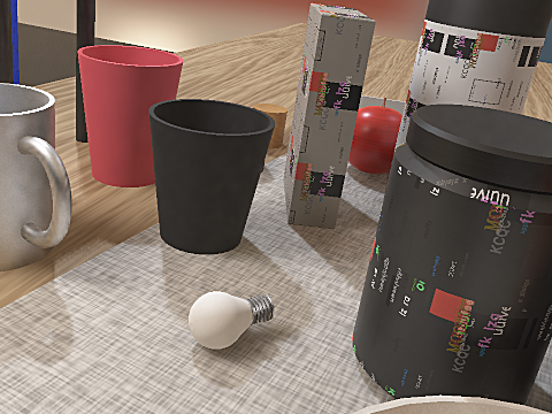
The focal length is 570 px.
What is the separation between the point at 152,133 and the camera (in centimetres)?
35.2

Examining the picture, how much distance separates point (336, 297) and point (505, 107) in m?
0.20

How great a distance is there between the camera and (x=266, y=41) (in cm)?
133.3

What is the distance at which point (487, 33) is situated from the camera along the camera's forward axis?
40.1 centimetres

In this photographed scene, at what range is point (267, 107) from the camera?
23.74 inches

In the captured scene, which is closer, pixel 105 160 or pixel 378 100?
pixel 105 160

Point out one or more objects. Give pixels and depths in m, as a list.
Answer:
- box (326,113): 0.401 m
- bulb (227,317): 0.276 m
- cup (206,170): 0.341 m

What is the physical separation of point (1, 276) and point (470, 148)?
0.26m

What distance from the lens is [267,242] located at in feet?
1.33

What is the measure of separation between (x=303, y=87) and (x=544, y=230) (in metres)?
0.25

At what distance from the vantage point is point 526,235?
0.22 m

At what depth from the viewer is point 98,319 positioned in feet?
0.97

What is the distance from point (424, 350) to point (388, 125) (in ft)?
1.02

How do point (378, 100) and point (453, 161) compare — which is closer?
point (453, 161)

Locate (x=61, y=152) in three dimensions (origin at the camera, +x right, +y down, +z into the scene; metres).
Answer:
(-0.196, -0.050, 0.510)

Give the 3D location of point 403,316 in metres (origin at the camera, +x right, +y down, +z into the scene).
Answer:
(0.056, 0.048, 0.257)

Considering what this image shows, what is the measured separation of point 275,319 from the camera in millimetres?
321

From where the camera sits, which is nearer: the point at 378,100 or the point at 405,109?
the point at 405,109
